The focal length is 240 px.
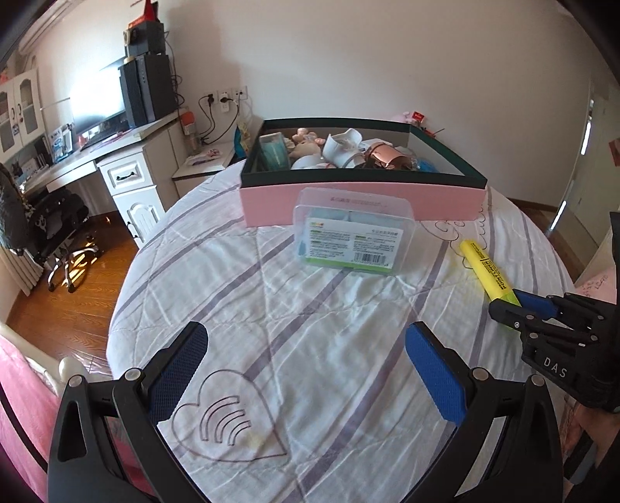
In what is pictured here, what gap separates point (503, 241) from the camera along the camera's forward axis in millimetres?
217

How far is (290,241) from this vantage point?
222mm

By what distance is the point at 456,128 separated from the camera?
4.085 ft

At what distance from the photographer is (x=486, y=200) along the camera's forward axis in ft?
0.933

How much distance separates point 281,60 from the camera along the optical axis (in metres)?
0.981

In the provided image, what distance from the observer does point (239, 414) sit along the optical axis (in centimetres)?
11.3

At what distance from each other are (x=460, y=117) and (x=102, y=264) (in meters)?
2.695

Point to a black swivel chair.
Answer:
(58, 228)

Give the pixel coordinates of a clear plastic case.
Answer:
(352, 231)

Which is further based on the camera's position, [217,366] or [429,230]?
[429,230]

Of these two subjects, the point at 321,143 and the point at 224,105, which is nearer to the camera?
the point at 321,143

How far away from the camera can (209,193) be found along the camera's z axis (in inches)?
11.58

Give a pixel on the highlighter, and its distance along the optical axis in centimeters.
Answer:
(486, 271), 17.5 centimeters

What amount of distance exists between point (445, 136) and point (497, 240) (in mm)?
1537

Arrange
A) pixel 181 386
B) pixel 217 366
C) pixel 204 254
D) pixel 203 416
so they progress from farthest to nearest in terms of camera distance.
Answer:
pixel 204 254 > pixel 217 366 > pixel 203 416 > pixel 181 386

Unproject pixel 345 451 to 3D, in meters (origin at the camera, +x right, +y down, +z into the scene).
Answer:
(0.022, 0.108, 0.096)

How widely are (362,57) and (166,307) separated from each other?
4.851ft

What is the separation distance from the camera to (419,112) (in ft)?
3.918

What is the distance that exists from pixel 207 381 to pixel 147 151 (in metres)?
1.044

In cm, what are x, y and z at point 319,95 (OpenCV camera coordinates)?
(8.7, -90.8, 114.2)

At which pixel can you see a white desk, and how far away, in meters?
(128, 170), 0.804 meters

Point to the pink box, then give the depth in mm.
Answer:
(271,205), 228 mm
